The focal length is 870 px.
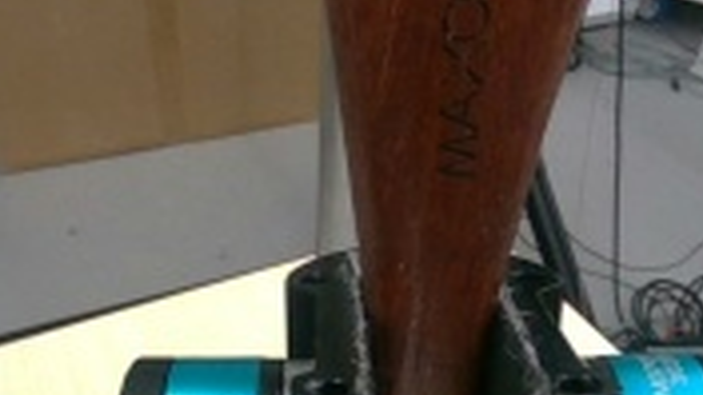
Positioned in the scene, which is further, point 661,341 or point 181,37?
point 181,37

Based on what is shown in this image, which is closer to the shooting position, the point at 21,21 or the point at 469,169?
the point at 469,169

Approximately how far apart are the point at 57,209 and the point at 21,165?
0.569 ft

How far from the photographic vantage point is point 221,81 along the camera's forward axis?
1.882m

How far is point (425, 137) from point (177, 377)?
3.4cm

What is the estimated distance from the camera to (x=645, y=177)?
195.6cm

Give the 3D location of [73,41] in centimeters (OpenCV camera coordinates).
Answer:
(-53.5, -29.6, 169.7)

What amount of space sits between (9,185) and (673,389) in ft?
5.868

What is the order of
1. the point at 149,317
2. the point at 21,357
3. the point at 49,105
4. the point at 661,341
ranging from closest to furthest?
1. the point at 21,357
2. the point at 149,317
3. the point at 661,341
4. the point at 49,105

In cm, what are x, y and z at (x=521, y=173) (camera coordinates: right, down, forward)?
(1.5, -0.2, 7.8)

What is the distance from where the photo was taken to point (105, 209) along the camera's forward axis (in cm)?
167.5

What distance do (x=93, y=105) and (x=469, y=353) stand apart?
1.785 metres

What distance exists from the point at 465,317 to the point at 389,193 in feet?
0.054

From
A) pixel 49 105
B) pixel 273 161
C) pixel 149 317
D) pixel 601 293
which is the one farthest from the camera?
pixel 273 161

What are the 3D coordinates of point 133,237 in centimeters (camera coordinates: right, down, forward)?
(-40.6, 7.6, 161.0)

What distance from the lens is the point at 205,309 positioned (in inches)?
21.78

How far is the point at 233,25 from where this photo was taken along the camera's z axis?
1830 millimetres

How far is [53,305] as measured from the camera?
4.739ft

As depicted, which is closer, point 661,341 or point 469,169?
point 469,169

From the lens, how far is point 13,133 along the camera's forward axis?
1.733 meters

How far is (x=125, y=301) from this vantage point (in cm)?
146.3

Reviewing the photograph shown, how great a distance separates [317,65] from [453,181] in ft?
6.277

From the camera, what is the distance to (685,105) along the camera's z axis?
7.386 feet
